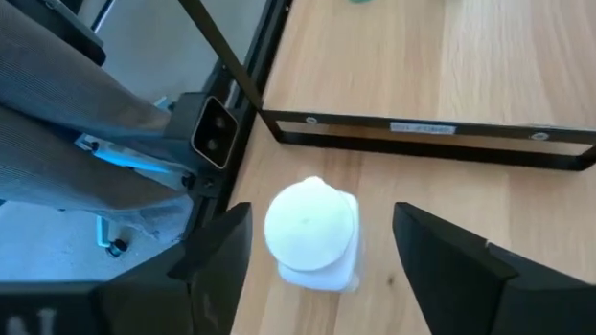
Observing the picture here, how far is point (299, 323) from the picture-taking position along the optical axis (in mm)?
195

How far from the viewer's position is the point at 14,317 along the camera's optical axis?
1.37 inches

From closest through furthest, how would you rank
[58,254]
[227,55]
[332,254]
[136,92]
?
[332,254]
[227,55]
[58,254]
[136,92]

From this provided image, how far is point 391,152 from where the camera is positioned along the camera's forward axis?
8.71 inches

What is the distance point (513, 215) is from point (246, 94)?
0.591 ft

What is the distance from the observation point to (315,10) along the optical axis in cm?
23.5

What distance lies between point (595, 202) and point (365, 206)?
5.23 inches

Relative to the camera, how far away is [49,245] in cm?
129.4

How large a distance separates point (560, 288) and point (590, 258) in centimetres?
17.5

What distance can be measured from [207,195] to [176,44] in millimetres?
1613

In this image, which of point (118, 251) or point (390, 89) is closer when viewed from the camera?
point (390, 89)

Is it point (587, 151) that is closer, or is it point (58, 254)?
point (587, 151)

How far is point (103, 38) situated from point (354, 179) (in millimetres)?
2108

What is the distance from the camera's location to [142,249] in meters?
1.16

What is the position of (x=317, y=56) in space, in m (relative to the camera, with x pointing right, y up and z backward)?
(0.014, 0.078, -0.217)

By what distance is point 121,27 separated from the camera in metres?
1.79

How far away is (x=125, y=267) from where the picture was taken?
1159mm

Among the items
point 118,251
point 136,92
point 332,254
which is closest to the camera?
point 332,254

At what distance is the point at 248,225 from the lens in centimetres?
9.2

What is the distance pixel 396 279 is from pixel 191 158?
156 mm

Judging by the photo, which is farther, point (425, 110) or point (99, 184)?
point (99, 184)

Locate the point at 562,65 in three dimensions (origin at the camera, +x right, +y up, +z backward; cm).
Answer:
(14.8, 5.7, -16.9)

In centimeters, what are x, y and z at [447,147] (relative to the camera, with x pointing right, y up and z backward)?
(10.3, 1.4, -21.1)
